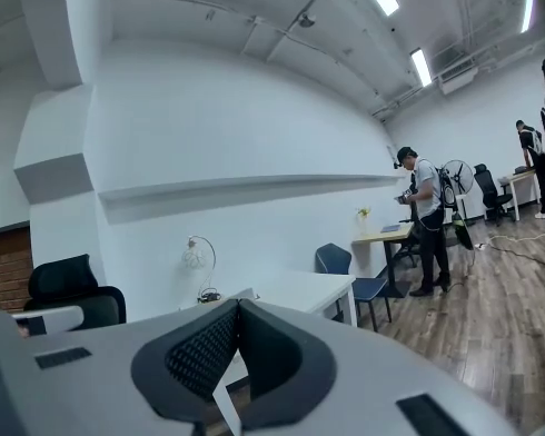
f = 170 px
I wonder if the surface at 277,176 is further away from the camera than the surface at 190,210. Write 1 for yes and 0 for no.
1

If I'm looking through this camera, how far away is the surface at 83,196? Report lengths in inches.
19.6 inches, roughly.

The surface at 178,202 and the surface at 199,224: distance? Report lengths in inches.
7.5 inches or so.

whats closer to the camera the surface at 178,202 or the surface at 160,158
That's the surface at 160,158.

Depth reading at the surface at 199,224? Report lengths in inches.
Depth: 39.4 inches.

